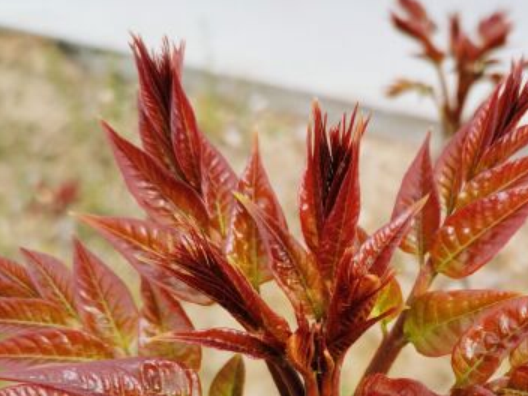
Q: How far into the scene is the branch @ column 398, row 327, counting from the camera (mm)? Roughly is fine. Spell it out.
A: Five hundred twenty-one millimetres.
